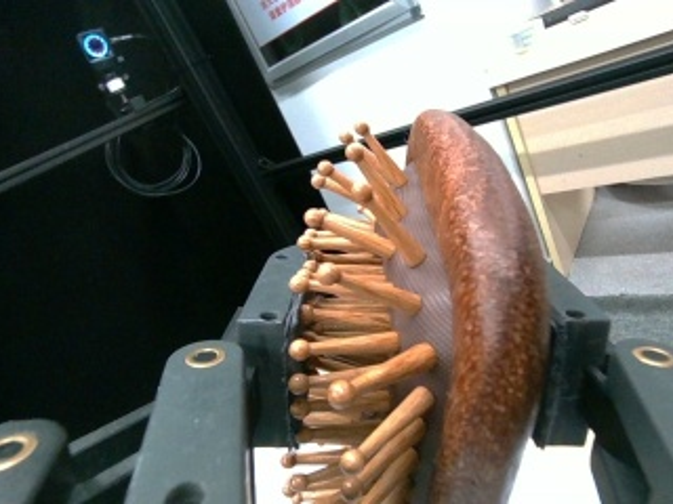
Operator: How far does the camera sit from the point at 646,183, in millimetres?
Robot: 1678 mm
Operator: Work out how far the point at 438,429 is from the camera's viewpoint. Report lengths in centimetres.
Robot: 7.3 cm
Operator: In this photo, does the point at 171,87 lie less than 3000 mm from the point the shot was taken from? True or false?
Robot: true
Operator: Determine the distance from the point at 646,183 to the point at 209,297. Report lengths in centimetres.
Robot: 166.4 cm
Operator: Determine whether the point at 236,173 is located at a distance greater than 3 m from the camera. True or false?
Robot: false
